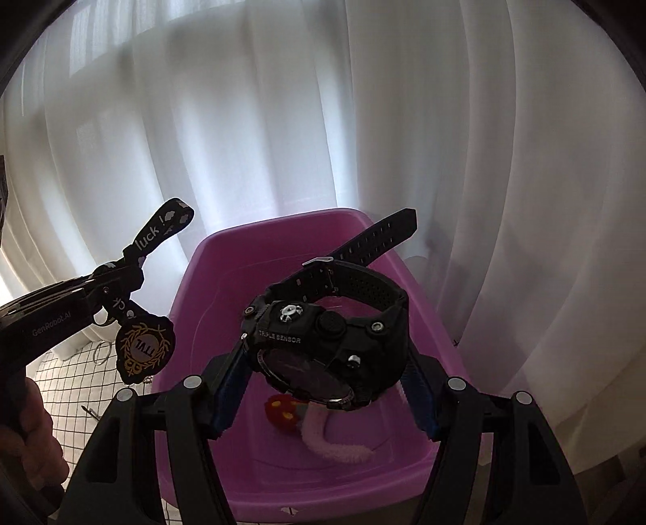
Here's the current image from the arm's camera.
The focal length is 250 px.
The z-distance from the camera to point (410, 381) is 0.087 m.
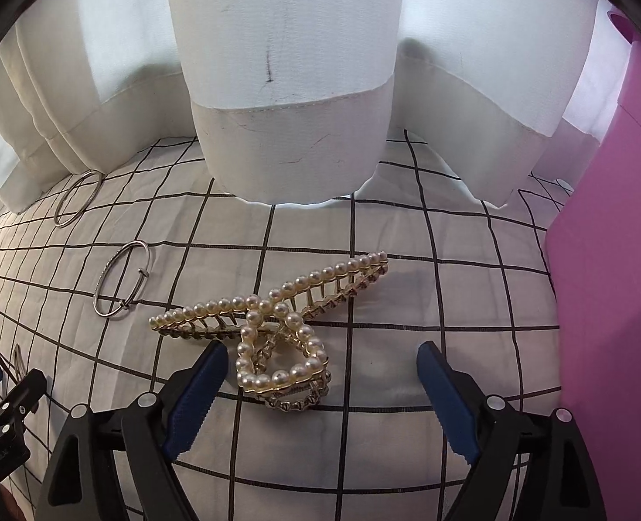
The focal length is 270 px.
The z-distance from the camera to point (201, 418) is 0.075 m.
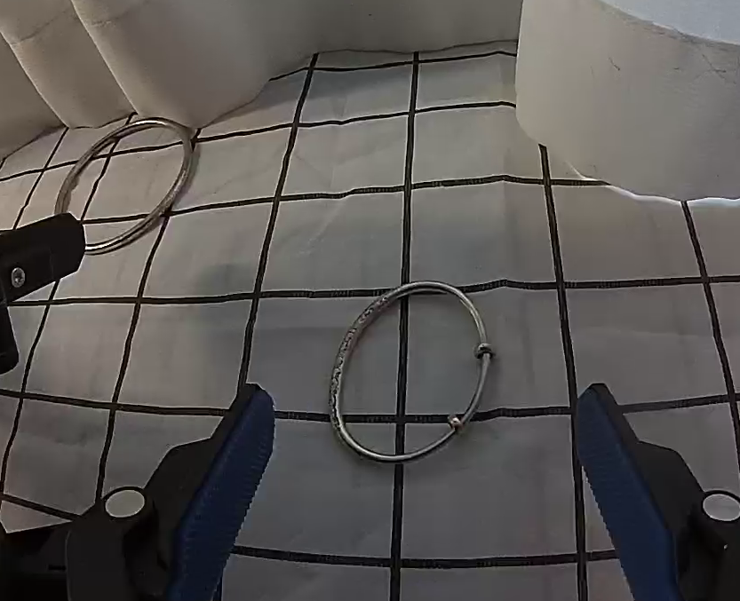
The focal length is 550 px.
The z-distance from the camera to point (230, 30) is 0.199 m.
